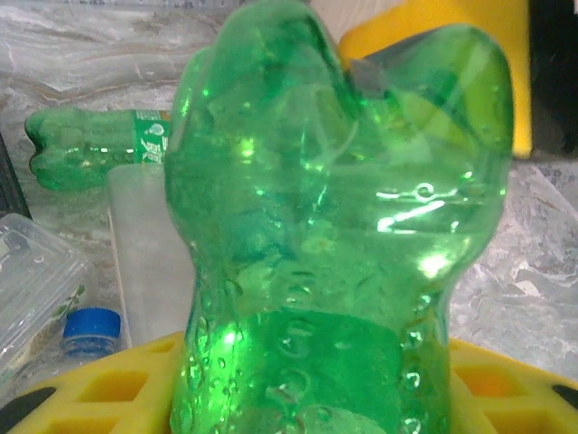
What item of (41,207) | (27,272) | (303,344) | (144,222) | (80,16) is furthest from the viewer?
(80,16)

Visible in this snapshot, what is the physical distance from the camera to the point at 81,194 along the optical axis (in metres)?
0.28

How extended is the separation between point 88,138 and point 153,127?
0.147 ft

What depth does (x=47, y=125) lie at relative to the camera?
24.0cm

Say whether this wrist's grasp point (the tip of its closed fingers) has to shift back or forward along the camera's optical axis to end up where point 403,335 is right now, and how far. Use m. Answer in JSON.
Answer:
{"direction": "back", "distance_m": 0.034}

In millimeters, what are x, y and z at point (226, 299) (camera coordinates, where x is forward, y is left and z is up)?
(60, 11, -14)

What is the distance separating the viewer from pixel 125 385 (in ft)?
0.22

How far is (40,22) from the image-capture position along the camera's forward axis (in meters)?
0.36

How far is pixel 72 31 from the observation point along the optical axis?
368mm

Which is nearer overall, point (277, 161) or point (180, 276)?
point (277, 161)

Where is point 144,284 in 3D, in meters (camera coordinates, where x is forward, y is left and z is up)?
(0.210, 0.088, -0.040)

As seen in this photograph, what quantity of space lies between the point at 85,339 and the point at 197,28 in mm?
395

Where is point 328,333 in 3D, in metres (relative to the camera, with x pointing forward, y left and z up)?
(0.056, -0.005, -0.018)

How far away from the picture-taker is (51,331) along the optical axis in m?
0.20

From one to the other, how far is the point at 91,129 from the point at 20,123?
9.8cm

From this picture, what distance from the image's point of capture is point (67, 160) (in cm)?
24.4

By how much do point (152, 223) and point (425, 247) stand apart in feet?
0.67

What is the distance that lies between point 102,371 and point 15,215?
18.1 centimetres

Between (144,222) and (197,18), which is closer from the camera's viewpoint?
(144,222)

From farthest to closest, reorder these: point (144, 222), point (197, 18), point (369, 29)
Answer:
point (197, 18), point (144, 222), point (369, 29)

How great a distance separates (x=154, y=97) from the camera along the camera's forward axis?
1.181ft

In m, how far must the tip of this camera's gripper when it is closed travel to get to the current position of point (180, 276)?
0.14

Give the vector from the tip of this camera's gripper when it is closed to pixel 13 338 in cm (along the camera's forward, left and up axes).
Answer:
(8.2, 14.1, -2.5)

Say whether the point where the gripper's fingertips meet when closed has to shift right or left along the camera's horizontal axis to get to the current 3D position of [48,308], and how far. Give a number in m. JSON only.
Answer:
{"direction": "left", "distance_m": 0.133}

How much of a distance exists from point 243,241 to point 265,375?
0.02m

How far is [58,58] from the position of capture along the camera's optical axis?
1.121 feet

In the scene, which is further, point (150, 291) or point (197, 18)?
point (197, 18)
